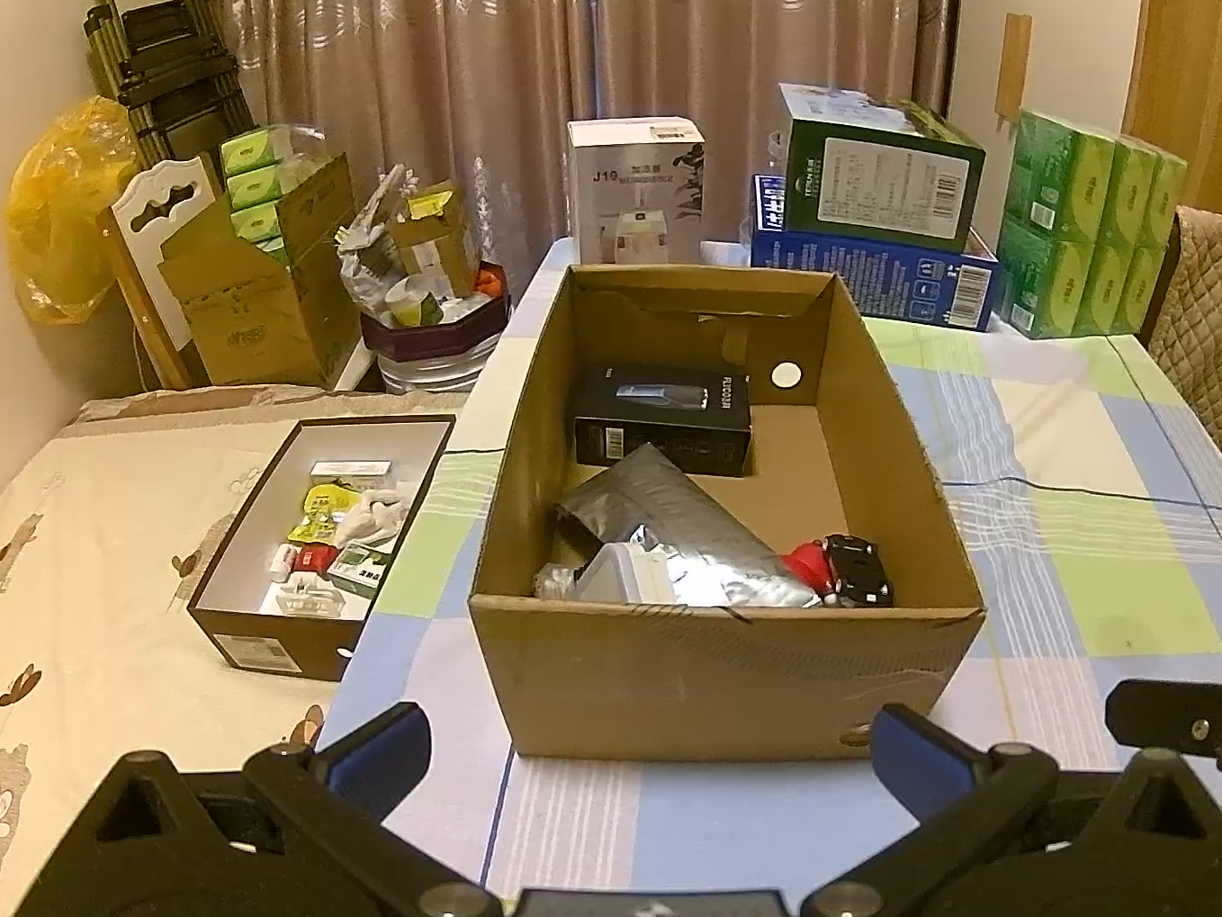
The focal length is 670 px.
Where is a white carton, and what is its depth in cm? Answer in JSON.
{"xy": [638, 187], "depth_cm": 61.3}
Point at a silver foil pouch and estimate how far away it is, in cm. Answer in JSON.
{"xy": [679, 535], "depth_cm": 37.0}
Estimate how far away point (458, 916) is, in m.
0.057
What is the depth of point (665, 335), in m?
0.516
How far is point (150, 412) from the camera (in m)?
1.069
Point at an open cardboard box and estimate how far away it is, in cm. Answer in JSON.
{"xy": [723, 679], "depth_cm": 28.0}
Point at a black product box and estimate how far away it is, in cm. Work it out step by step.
Location: (660, 418)
Endpoints: (574, 416), (749, 424)
Size in the image = √((749 − 574)² + (424 − 416)²) = 175 px
Real size ≈ 12.6 cm
Distance = focal length × real size / size in the image = 670 × 12.6 / 175 = 48.2 cm
